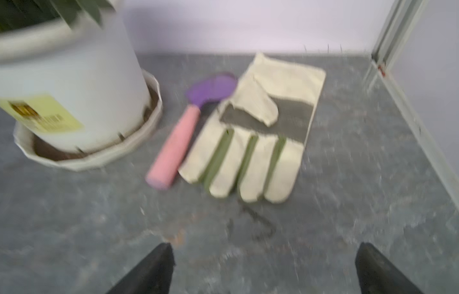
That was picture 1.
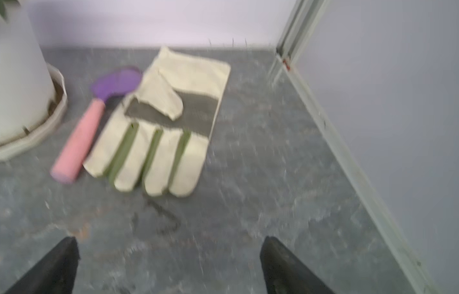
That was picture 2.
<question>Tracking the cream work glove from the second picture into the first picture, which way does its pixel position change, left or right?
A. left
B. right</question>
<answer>B</answer>
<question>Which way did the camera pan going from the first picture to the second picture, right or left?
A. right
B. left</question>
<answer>A</answer>
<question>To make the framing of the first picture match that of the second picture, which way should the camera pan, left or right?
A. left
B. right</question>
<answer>B</answer>
